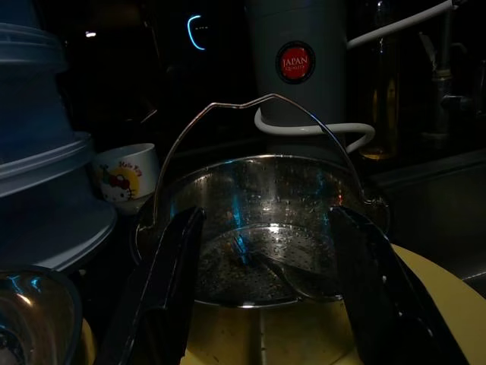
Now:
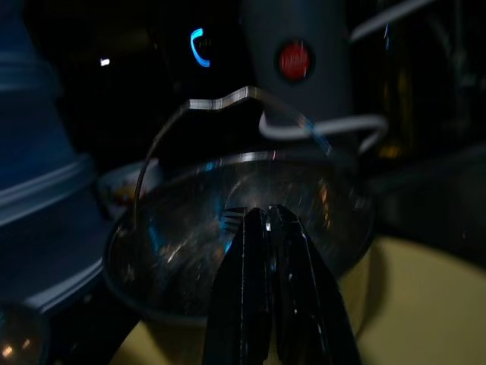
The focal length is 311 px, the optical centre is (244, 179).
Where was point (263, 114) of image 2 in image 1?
[259, 109]
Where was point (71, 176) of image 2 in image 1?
[74, 153]
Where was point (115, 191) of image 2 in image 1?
[111, 171]
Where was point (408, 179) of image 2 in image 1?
[388, 182]
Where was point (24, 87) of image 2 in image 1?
[35, 61]
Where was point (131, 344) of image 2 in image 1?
hidden
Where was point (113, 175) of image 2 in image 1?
[109, 155]
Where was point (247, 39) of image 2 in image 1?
[251, 35]
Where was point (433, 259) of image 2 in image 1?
[408, 254]
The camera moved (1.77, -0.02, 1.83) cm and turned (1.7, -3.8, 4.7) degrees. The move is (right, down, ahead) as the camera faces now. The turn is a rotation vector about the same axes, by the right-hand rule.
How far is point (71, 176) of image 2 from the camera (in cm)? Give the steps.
In image 1: (74, 153)
Lens distortion: small
With the camera's turn undone = (74, 153) rotated by (-1.7, 3.8, -4.7) degrees = (99, 176)
Shift in x = 99 - 71 = 28 px
Pixels from centre = 99 - 244 = -145 px
Depth = (focal length · move right - pixels from centre · move ahead) / shift = (311 · 1.77 - (-145) · 1.83) / 28 = (550.47 - (-265.35)) / 28 = 815.82 / 28 = 29.1 cm
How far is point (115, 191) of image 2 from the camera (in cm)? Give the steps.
In image 1: (111, 171)
Lens distortion: small
With the camera's turn undone = (111, 171) rotated by (-1.7, 3.8, -4.7) degrees = (135, 190)
Shift in x = 135 - 115 = 20 px
Pixels from centre = 135 - 244 = -109 px
Depth = (focal length · move right - pixels from centre · move ahead) / shift = (311 · 1.77 - (-109) · 1.83) / 20 = (550.47 - (-199.47)) / 20 = 749.94 / 20 = 37.5 cm
